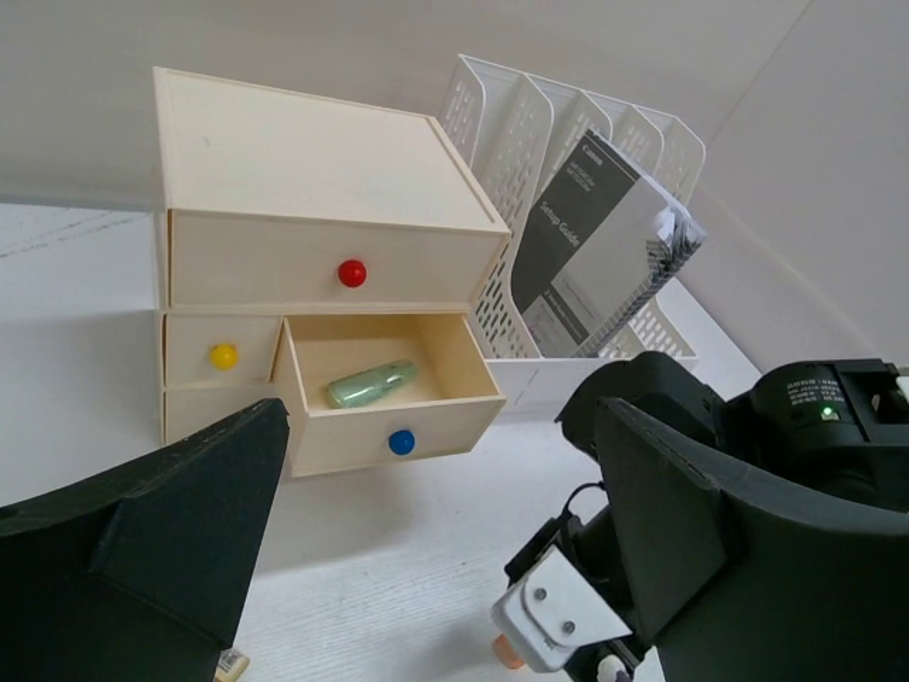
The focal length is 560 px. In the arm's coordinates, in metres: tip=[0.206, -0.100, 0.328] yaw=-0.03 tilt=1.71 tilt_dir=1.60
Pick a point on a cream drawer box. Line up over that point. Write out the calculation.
Cream drawer box: at (291, 185)
Going straight down, the gripper lands: below the image
Gap right in the image ≈ -0.078 m
Gap up in the image ≈ 0.230 m
Image right, in the arm's axes = (cos(yaw), sin(yaw)) = (cos(-0.03), sin(-0.03)) = (1.000, -0.030)
Image up, in the arm's axes = (-sin(yaw), cos(yaw)) = (0.030, 1.000)
Move = gap right · image right + gap up · image up = -0.078 · (1.000, -0.030) + 0.230 · (0.030, 1.000) = (-0.071, 0.232) m
New position = tip + move = (0.206, -0.100) + (-0.071, 0.232) = (0.135, 0.132) m
Length of the move = √((-0.071)² + 0.232²) = 0.243 m
Lined up already (within 0.02 m)? 0.243 ≥ 0.02, so no
